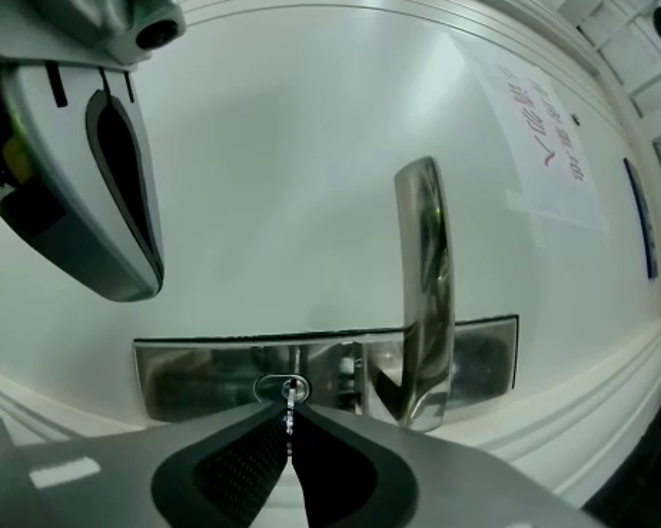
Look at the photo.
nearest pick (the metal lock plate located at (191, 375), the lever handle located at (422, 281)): The lever handle.
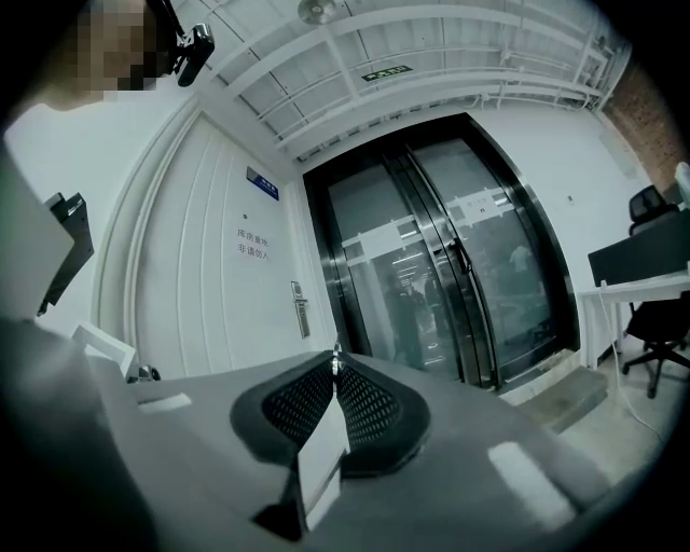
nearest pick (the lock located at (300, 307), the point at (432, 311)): The lock located at (300, 307).
